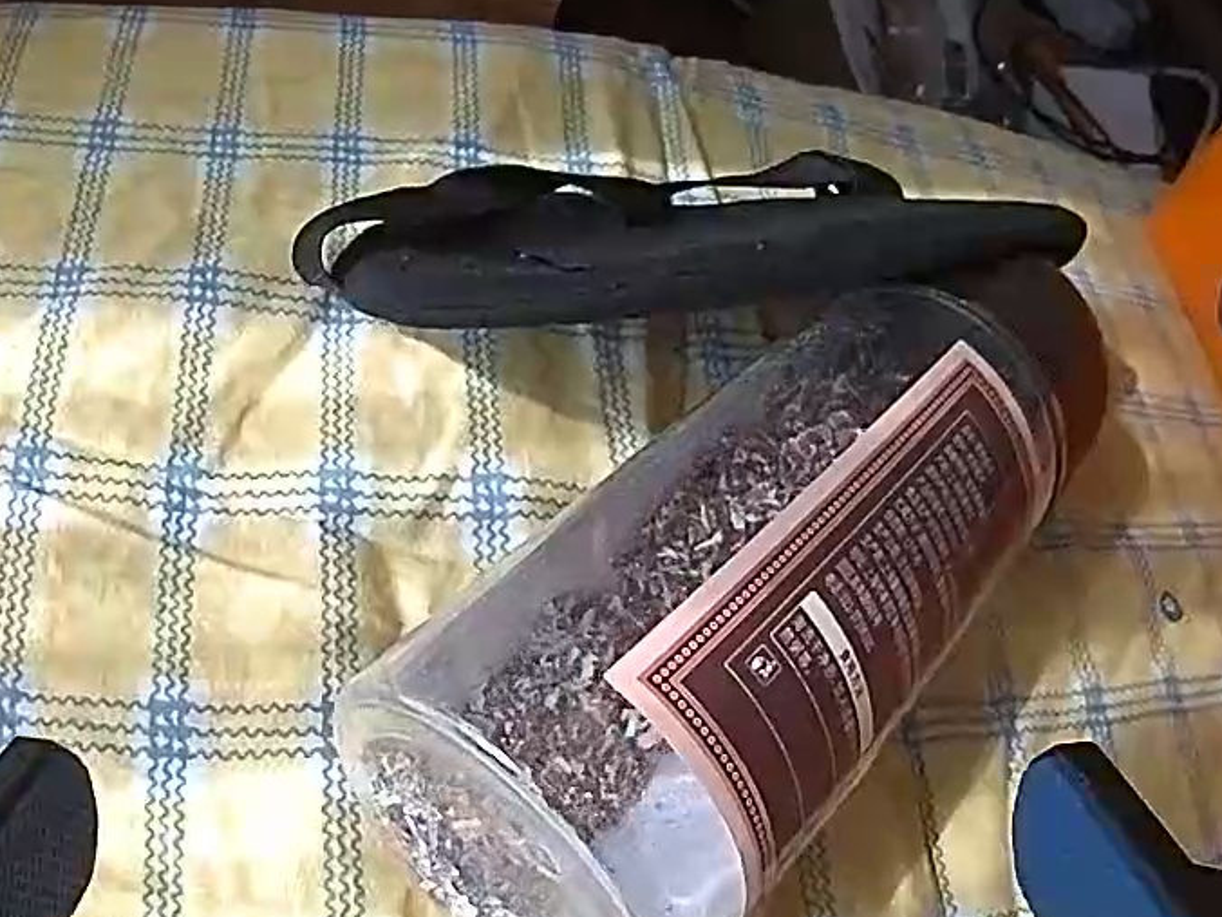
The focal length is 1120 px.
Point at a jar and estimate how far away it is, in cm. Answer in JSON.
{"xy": [599, 755], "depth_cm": 12.9}
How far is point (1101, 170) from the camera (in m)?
0.373
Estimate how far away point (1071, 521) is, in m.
0.264
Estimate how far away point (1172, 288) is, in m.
0.348
